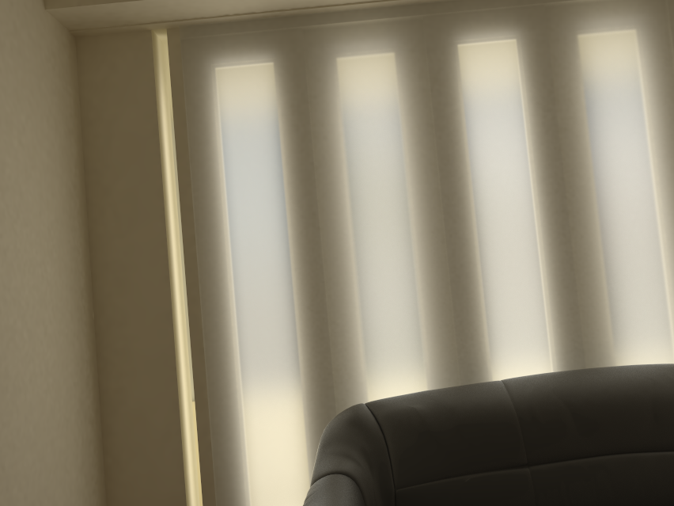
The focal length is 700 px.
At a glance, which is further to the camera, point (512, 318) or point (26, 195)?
point (512, 318)

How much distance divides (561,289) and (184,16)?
80.5 inches

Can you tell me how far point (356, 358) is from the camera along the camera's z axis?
10.1ft

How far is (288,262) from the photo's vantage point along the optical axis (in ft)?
10.2

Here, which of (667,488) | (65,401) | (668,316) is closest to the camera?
(667,488)

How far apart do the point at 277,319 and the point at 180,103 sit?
1.07 m

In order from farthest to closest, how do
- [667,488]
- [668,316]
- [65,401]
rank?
[668,316] > [65,401] > [667,488]

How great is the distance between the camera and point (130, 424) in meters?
3.12

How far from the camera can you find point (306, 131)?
3135mm

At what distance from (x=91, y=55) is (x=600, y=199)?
7.80 ft

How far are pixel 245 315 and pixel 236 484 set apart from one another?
2.38ft

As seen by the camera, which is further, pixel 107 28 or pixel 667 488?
pixel 107 28

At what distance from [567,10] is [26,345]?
8.63ft

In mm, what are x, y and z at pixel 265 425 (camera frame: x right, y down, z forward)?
(-311, 750, 3075)

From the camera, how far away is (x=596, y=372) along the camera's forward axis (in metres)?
2.77

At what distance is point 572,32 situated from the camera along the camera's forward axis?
10.2ft

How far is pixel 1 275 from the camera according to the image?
2395mm

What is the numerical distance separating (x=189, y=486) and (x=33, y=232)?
1315 millimetres

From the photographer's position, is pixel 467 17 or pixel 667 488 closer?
pixel 667 488

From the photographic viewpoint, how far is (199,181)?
3.14 metres

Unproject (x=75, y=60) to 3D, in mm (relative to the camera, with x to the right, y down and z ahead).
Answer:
(-1184, -871, 3204)

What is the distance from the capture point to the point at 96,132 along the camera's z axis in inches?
126

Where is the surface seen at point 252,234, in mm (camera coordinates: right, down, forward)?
(-373, -81, 3122)
